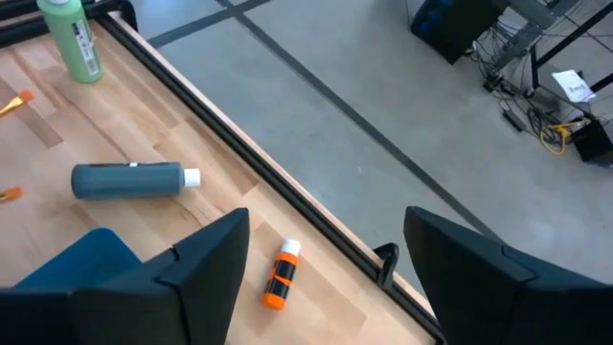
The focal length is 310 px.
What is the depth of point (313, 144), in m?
1.725
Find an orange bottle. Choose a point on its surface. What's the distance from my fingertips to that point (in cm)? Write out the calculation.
Where the fingertips would meet: at (335, 222), depth ≈ 10.9 cm
Orange bottle: at (283, 268), depth ≈ 45.4 cm
Ahead = object depth - fingertip depth = 45.4 - 10.9 = 34.5 cm
Right of the fingertips ≈ -4.1 cm
Down from the fingertips ≈ 12.7 cm
Straight-line distance = sqrt(ahead^2 + right^2 + down^2) = sqrt(34.5^2 + (-4.1)^2 + 12.7^2) = 37.0 cm
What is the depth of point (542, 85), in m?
2.587
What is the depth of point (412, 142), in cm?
197.4
